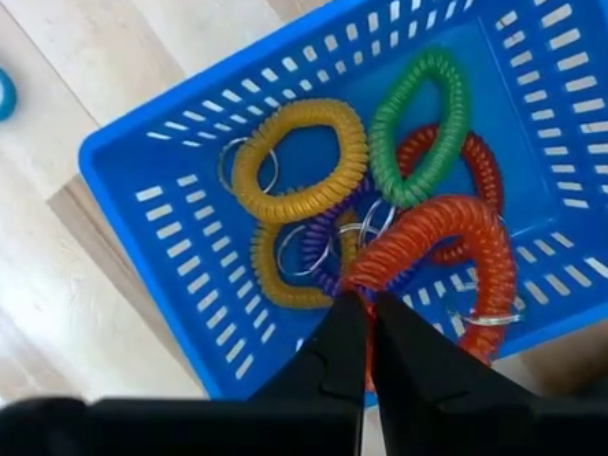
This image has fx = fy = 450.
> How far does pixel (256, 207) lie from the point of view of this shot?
Around 17 cm.
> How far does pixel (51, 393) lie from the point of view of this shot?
Around 22 cm.
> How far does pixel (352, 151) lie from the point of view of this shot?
Around 15 cm.
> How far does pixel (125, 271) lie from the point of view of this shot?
Around 21 cm.
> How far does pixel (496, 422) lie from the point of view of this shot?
Around 4 cm.
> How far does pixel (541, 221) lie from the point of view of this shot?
Around 17 cm.
